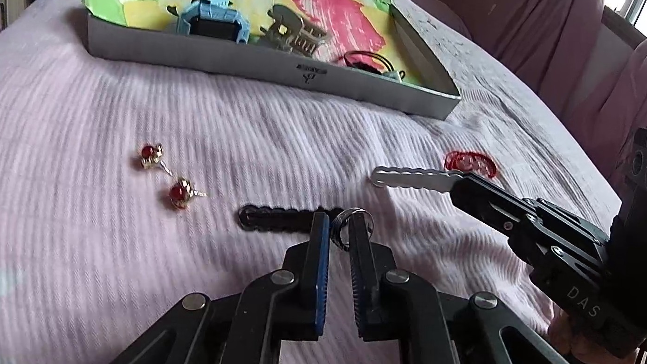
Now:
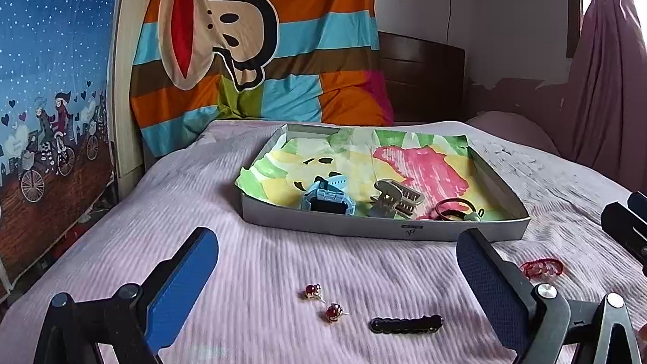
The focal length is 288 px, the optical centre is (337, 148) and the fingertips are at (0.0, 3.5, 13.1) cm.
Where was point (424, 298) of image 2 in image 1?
[322, 177]
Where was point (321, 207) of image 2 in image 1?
[203, 29]
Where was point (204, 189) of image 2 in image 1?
[49, 18]
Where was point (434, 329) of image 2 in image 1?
[334, 229]
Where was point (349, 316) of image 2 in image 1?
[207, 199]
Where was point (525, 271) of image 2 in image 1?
[452, 162]
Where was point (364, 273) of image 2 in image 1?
[235, 128]
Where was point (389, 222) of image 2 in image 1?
[281, 57]
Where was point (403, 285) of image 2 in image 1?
[292, 152]
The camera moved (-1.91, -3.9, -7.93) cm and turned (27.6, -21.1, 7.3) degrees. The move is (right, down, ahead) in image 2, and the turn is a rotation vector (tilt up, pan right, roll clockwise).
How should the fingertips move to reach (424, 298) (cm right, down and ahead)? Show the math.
In image 1: (322, 177)
Lens distortion: too large to triangulate
Estimated depth ≈ 20.6 cm
Right of the camera ≈ 7.2 cm
Down from the camera ≈ 12.3 cm
From the fingertips = (right, down, depth) - fingertips = (7.2, 12.3, 20.6) - (0.0, 3.5, 13.1) = (7.2, 8.8, 7.5) cm
Between the fingers? no
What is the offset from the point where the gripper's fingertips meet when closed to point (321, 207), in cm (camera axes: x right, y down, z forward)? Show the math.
In image 1: (203, 29)
Lens distortion: too large to triangulate
Estimated depth ≈ 28.6 cm
Right of the camera = (x - centre x) * depth / focal length = (321 - 337) * 28.6 / 288 = -1.6 cm
Down from the camera = (y - centre y) * depth / focal length = (207 - 148) * 28.6 / 288 = 5.9 cm
From the fingertips = (right, down, depth) - fingertips = (-1.6, 5.9, 28.6) - (0.0, 3.5, 13.1) = (-1.6, 2.4, 15.5) cm
Between the fingers? no
